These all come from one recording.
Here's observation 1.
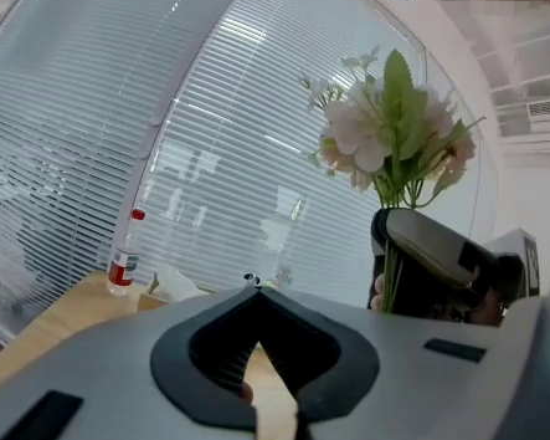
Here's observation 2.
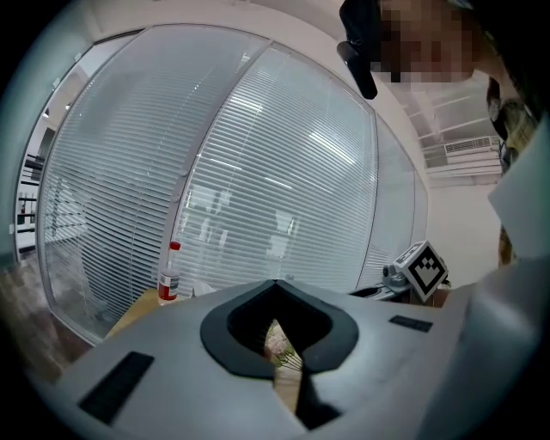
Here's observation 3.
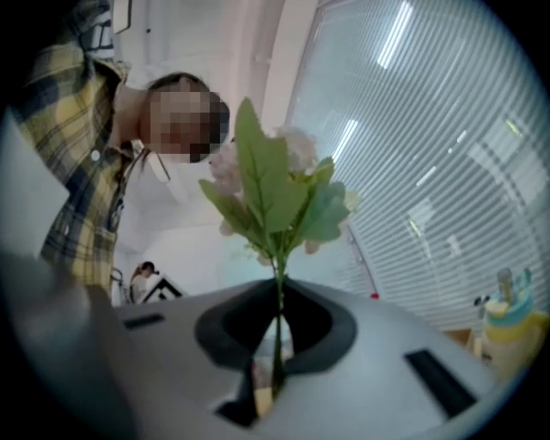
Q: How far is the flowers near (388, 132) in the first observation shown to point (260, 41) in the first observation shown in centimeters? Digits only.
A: 64.9
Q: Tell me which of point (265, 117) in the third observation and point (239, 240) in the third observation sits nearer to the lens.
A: point (265, 117) in the third observation
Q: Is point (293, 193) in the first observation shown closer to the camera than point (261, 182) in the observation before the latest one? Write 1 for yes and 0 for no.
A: 0
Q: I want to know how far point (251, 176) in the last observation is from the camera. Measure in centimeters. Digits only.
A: 8.7
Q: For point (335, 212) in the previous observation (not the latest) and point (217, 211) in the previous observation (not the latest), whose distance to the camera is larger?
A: point (335, 212) in the previous observation (not the latest)
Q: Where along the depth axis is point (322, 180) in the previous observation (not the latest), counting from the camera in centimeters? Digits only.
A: 61.3
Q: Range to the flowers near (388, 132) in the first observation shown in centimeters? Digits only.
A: 11.3
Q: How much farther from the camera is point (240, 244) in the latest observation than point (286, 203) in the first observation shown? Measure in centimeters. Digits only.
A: 201.3
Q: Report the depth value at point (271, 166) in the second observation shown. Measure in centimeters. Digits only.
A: 52.4
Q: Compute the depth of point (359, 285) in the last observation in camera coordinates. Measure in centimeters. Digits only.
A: 49.8
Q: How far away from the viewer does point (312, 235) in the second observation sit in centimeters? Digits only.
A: 59.9
